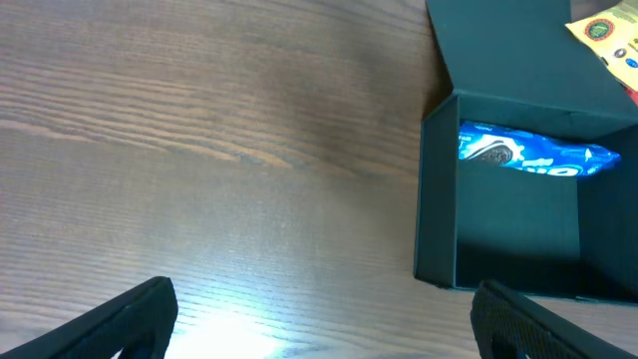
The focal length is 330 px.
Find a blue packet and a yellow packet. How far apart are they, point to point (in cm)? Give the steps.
Blue packet: at (508, 148), depth ≈ 33.4 cm
Yellow packet: at (608, 30), depth ≈ 39.2 cm
Difference across the image ≈ 21.6 cm
Depth difference = 39.2 - 33.4 = 5.8 cm
Straight-line distance = √(difference across the image² + depth difference²) = √(21.6² + 5.8²) = 22.4 cm
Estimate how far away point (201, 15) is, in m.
0.380
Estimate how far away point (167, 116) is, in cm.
35.7
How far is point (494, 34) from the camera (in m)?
0.377
